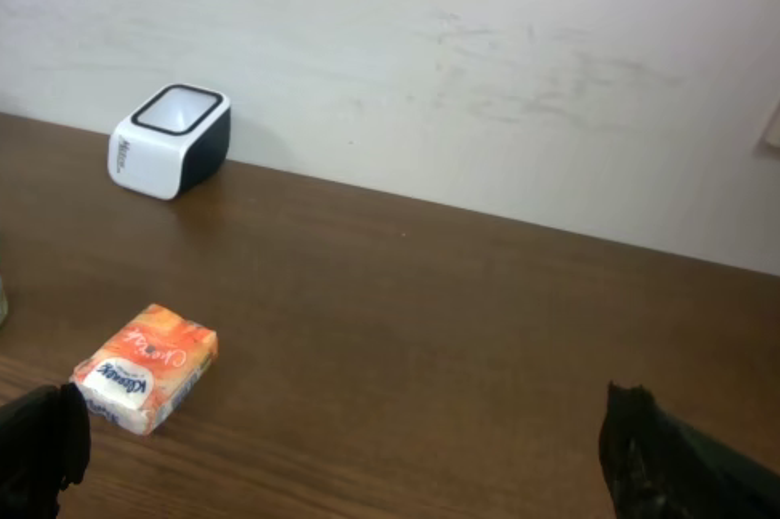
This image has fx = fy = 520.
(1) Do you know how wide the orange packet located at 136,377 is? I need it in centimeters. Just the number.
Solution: 7.5
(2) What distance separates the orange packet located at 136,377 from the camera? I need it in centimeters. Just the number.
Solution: 29.2
